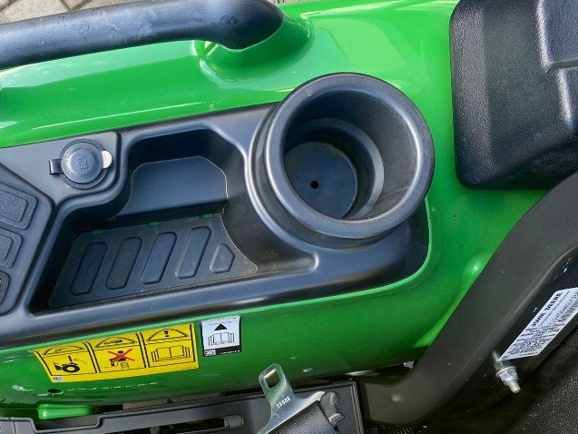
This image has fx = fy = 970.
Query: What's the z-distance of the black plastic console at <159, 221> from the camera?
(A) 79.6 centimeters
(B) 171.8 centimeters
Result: A
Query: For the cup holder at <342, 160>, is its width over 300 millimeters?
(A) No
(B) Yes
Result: A
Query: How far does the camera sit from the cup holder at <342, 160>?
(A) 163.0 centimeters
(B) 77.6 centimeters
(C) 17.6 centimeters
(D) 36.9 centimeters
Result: B
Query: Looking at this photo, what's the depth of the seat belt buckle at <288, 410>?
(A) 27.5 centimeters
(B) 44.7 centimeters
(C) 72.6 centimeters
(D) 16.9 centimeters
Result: C
